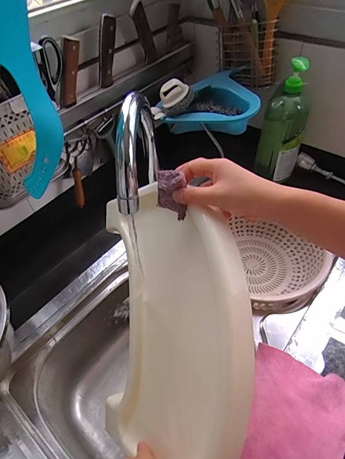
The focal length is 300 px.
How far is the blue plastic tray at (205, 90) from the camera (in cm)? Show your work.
Edges: (165, 117), (252, 117)
Actual size ≈ 20.4 cm
Apparent size = 252 - 165 = 87 px
Distance from the camera = focal length · actual size / apparent size = 300 · 20.4 / 87 = 70.3 cm
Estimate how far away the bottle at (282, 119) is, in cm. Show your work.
Edges: (301, 56), (270, 179)
Actual size ≈ 29.9 cm
Apparent size = √((301 - 270)² + (179 - 56)²) = 127 px
Distance from the camera = focal length · actual size / apparent size = 300 · 29.9 / 127 = 70.6 cm
